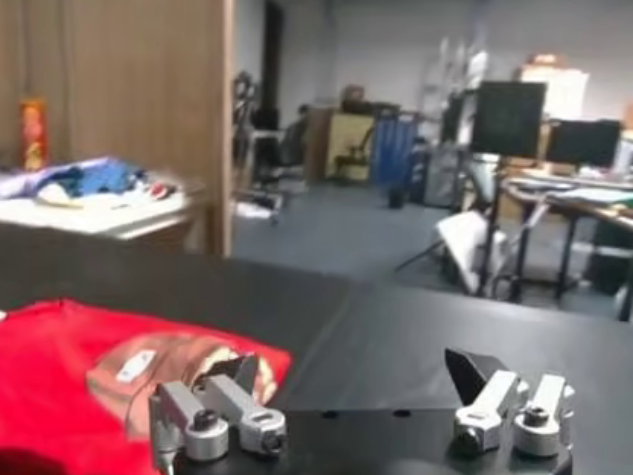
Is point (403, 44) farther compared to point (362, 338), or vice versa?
point (403, 44)

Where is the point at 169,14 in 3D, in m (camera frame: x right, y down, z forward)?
(-0.426, -0.648, 1.471)

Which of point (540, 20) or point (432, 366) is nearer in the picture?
point (432, 366)

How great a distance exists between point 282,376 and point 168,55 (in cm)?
133.5

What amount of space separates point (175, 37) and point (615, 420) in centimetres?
146.4

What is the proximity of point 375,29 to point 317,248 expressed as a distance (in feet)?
11.952

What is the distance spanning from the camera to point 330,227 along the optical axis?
396.0cm

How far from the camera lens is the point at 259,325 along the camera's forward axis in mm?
487

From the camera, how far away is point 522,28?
566.7 cm

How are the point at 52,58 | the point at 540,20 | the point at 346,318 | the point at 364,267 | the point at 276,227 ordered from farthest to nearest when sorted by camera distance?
1. the point at 540,20
2. the point at 276,227
3. the point at 364,267
4. the point at 52,58
5. the point at 346,318

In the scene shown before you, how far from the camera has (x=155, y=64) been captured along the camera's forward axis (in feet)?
4.954

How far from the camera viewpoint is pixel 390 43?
593.4 centimetres

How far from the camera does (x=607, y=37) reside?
5.487 m

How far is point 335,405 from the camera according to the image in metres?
0.376

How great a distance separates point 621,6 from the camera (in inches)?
212.47

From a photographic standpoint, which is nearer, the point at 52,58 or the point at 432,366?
the point at 432,366

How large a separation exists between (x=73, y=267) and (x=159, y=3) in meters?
1.157

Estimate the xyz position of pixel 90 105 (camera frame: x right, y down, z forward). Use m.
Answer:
(-0.707, -0.411, 1.586)

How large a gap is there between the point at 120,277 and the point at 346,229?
347.4cm

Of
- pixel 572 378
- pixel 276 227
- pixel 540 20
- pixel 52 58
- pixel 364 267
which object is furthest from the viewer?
pixel 540 20

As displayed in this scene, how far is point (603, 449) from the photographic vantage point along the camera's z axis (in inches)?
13.82

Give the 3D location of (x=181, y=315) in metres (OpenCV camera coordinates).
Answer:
(-0.132, 0.077, 0.493)

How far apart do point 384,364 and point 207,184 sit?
39.86 inches
